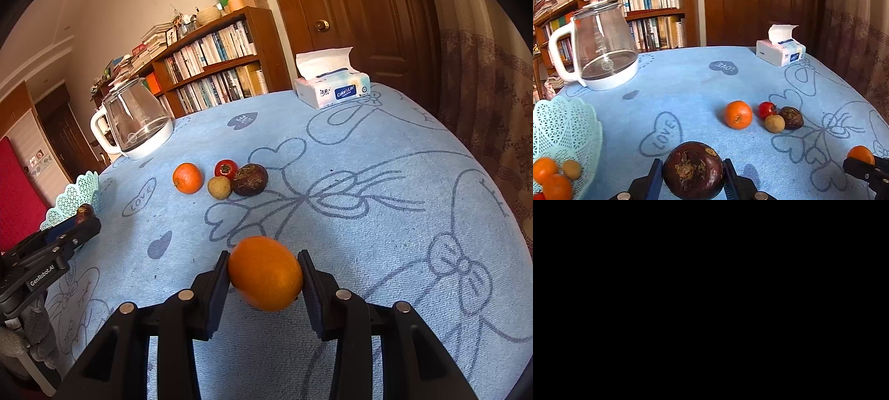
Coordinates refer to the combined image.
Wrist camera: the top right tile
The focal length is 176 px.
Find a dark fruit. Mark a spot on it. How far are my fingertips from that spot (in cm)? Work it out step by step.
Where the fingertips would meet: pixel (691, 165), depth ≈ 13.1 cm
Dark fruit: pixel (692, 170), depth ≈ 10.6 cm
Ahead = object depth − fingertip depth = 10.6 − 13.1 = -2.5 cm
Right of the fingertips ≈ 0.1 cm
Down from the fingertips ≈ -0.3 cm
Straight-line distance = √(ahead² + right² + down²) = √((-2.5)² + 0.1² + (-0.3)²) = 2.5 cm
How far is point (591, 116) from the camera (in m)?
0.202
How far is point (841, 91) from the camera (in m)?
0.297
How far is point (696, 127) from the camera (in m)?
0.246
